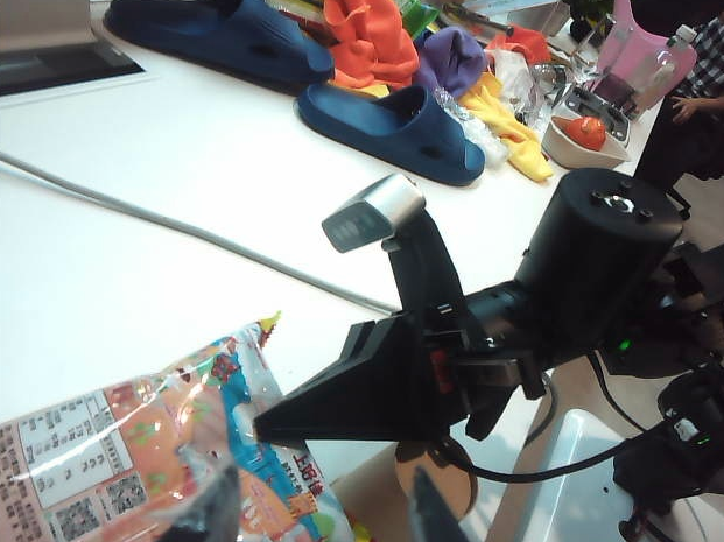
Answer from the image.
The camera sees the spot at pixel (35, 227) at a depth of 41.2 cm.
Taking depth into account, the spot at pixel (387, 312) and the spot at pixel (35, 227) are 30.0 cm apart.
Of the spot at pixel (617, 62) and the spot at pixel (67, 194), the one with the larger depth is the spot at pixel (617, 62).
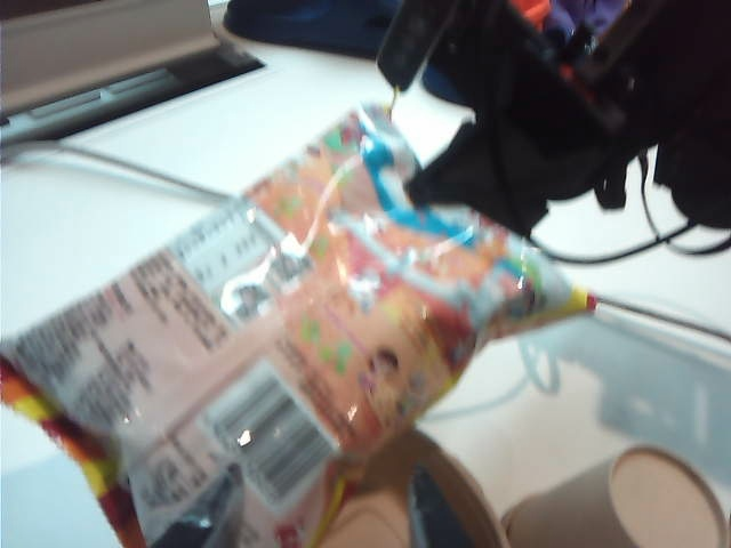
The camera sees the spot at pixel (468, 394) at a depth of 35.5 cm.
Taking depth into account, the spot at pixel (468, 394) and the spot at pixel (275, 105) are 35.7 cm apart.
Of the spot at pixel (425, 273) and the spot at pixel (106, 220), the one with the larger depth is the spot at pixel (106, 220).
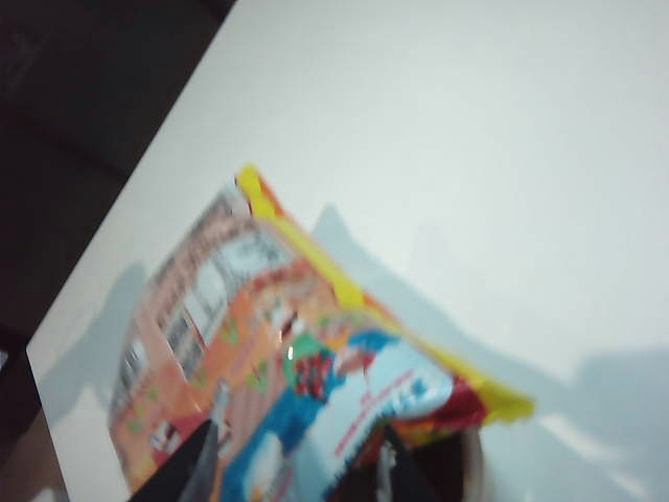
The camera sees the spot at pixel (300, 90) at a depth of 42.0 cm.
Taking depth into account, the spot at pixel (193, 460) and the spot at pixel (474, 289) are 15.8 cm apart.
Of the spot at pixel (474, 289) and the spot at pixel (313, 459), the one with the larger depth is the spot at pixel (474, 289).
